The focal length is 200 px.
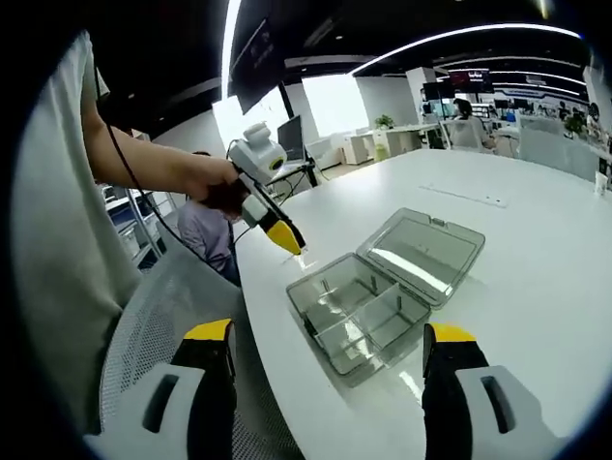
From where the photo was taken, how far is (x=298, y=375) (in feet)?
0.65

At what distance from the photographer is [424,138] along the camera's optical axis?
3.25m

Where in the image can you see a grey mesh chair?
(161, 327)

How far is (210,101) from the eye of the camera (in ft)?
10.16

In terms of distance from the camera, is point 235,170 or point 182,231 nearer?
point 235,170

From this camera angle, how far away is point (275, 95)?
3384 millimetres

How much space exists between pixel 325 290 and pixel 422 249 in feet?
0.53

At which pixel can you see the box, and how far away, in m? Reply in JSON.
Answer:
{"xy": [337, 288], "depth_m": 0.313}

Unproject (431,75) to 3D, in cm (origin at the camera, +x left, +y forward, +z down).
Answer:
(-315.9, 339.4, -411.9)

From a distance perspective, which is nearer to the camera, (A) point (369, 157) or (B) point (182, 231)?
(B) point (182, 231)

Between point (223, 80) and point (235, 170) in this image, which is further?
point (223, 80)

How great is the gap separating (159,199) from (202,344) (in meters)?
3.41

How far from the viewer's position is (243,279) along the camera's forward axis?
1.411 feet

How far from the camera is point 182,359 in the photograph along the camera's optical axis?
0.06 meters

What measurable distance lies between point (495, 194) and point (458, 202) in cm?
14.2

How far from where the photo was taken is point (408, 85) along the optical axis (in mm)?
4335

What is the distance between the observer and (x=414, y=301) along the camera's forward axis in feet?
0.65

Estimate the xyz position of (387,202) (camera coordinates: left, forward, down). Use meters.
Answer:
(-0.229, 0.542, -0.078)

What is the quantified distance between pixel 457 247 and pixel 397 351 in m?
0.15

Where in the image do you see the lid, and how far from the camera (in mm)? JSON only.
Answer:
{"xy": [422, 255], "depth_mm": 242}
